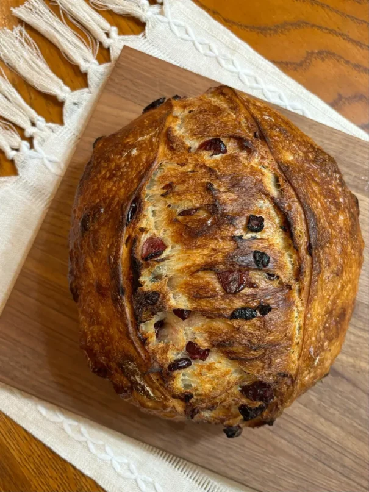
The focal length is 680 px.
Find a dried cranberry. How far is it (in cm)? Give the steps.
Location: (258, 391)
Opposite edges: (241, 389), (273, 394)
Size in the image = √((273 − 241)² + (394 − 389)²) = 32 px
Actual size ≈ 2.0 cm
Distance = focal length × actual size / size in the image = 680 × 2.0 / 32 = 42.5 cm
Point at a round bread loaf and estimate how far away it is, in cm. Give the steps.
Location: (213, 260)
Opposite edges: (206, 94), (228, 435)
Size in the image = √((228 − 206)² + (435 − 94)²) = 342 px
Actual size ≈ 20.6 cm
Distance = focal length × actual size / size in the image = 680 × 20.6 / 342 = 41.0 cm
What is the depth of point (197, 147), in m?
0.419
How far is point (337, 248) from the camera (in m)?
0.421
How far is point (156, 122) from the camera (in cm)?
43.0
